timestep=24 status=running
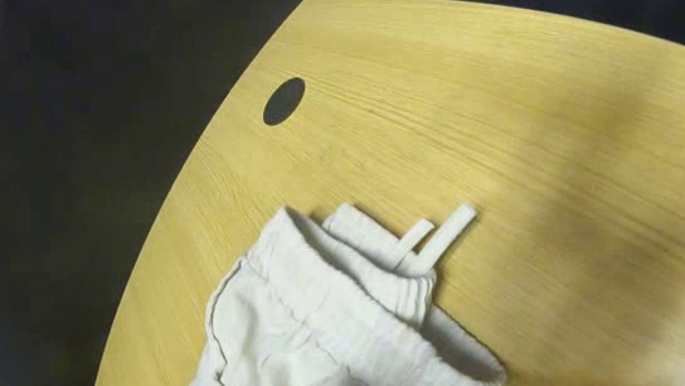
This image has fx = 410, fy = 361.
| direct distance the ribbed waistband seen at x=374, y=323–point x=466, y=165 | 10.6cm |
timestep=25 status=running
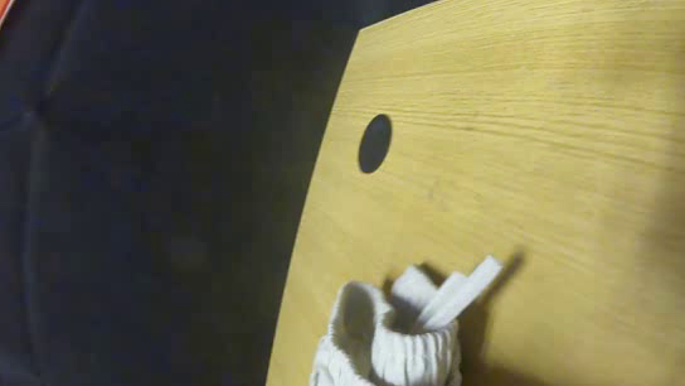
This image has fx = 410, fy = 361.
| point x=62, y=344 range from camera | 34.3cm |
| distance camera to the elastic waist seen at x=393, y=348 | 16.3cm |
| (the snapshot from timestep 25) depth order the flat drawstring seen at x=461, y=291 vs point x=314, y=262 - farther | point x=314, y=262 |
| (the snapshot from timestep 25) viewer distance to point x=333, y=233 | 38.3cm |
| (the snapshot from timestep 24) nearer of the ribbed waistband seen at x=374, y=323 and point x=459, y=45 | the ribbed waistband seen at x=374, y=323 |
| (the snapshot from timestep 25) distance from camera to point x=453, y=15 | 28.4cm |
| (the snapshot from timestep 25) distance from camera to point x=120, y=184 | 35.3cm |
